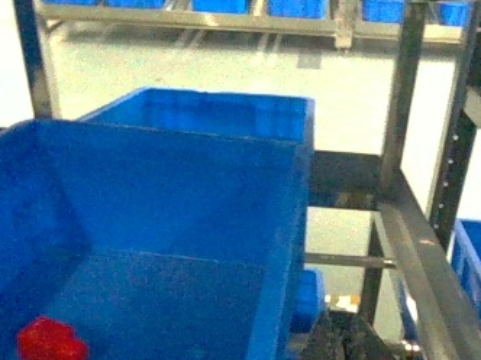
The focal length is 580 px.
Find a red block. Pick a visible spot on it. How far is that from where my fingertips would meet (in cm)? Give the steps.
Where the fingertips would meet: at (336, 332), depth: about 10.1 cm
Red block: at (52, 343), depth: about 52.0 cm
Forward = object depth - fingertip depth = 52.0 - 10.1 = 41.9 cm
Right of the fingertips: about -21.7 cm
Down from the fingertips: about 10.5 cm
Straight-line distance = sqrt(forward^2 + right^2 + down^2) = sqrt(41.9^2 + (-21.7)^2 + 10.5^2) = 48.3 cm
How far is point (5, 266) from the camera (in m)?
0.628
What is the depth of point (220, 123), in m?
1.097
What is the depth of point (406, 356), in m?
0.702
